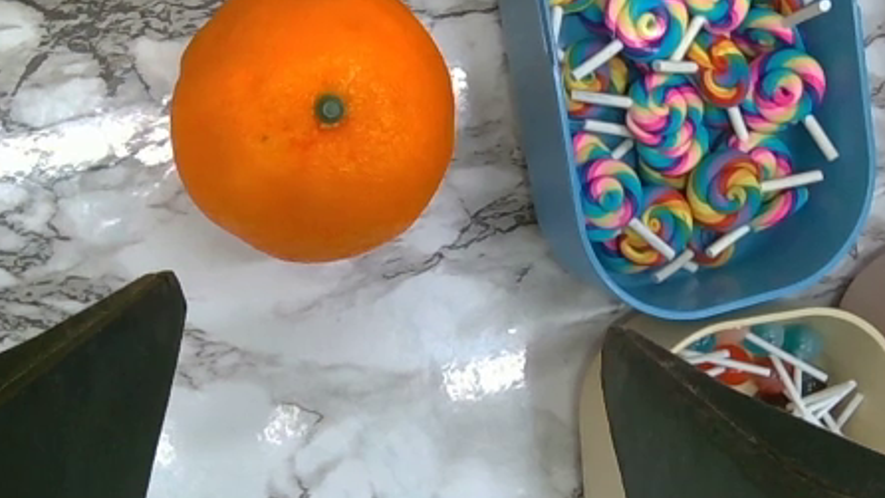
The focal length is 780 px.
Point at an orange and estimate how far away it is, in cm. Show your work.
Position in the image: (316, 98)
Edges: (171, 116), (453, 116)
Span in pixels = 453 - 171 = 282 px
Physical span ≈ 7.0 cm
Distance from the camera = focal length * physical span / span in pixels = 780 * 7.0 / 282 = 19.4 cm
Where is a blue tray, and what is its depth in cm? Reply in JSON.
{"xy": [778, 260], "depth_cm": 25.7}
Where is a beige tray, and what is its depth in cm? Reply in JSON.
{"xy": [858, 350], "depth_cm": 25.9}
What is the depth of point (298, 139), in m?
0.178
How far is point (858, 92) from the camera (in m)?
0.237
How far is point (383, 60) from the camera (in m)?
0.183
